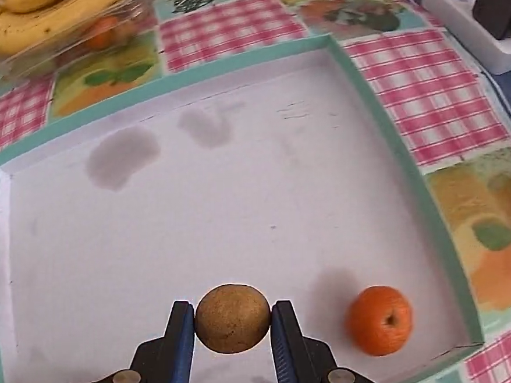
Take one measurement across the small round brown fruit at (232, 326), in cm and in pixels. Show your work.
Real size ≈ 2.4 cm
Opposite edges: (232, 284), (232, 354)
Size in pixels = 354 − 284 = 70 px
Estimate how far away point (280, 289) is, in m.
0.20
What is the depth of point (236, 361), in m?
0.19
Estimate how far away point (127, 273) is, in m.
0.22
